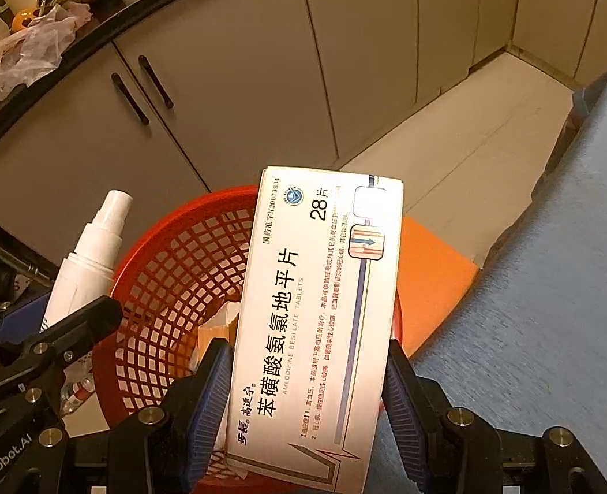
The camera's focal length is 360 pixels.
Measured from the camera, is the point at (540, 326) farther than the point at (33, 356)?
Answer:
yes
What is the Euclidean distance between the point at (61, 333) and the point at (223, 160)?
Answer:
Close to 73.3 cm.
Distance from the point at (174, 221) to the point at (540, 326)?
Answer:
Estimated: 26.1 cm.
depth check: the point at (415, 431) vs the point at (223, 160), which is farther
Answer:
The point at (223, 160) is the farther one.
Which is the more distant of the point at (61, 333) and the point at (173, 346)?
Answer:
The point at (173, 346), by depth.
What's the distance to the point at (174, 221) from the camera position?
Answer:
The camera is 25.5 cm from the point at (174, 221).
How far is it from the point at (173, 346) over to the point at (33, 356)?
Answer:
Best guess: 18.7 cm.
